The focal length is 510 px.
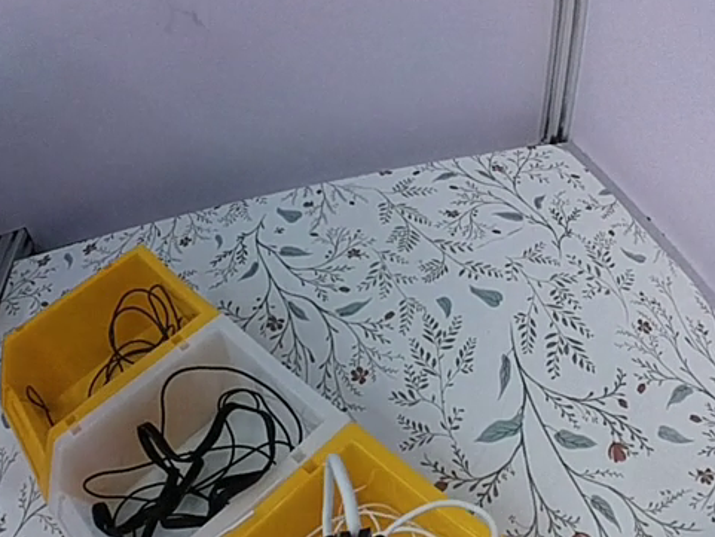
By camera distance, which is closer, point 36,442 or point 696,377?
point 36,442

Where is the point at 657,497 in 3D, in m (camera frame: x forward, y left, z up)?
(0.281, -0.208, -0.154)

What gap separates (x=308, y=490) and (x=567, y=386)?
21.8 cm

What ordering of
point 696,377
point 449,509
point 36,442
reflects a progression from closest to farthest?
point 449,509 < point 36,442 < point 696,377

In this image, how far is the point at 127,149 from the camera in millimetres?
550

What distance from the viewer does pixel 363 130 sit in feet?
2.004

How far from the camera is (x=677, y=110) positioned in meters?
0.428

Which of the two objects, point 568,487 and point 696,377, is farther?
point 696,377

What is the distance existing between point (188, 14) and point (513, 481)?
522 mm

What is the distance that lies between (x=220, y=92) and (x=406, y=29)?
0.222 metres

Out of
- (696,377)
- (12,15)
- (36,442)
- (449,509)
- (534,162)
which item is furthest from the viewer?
(534,162)

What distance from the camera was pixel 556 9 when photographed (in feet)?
1.780

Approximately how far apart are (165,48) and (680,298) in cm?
57.6

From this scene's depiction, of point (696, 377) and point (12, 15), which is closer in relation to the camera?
point (696, 377)

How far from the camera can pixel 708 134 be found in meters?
0.395

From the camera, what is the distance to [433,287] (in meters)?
0.441

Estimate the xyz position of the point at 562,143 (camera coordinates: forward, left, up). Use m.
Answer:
(0.642, -0.280, 0.173)

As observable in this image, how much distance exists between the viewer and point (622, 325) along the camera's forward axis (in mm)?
393

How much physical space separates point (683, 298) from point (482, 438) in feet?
0.815

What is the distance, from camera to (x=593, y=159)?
1.962 feet

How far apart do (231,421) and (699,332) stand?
40.2 centimetres

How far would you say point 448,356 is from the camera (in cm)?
38.7

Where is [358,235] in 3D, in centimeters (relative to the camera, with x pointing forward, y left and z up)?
(50.0, -0.1, 3.2)
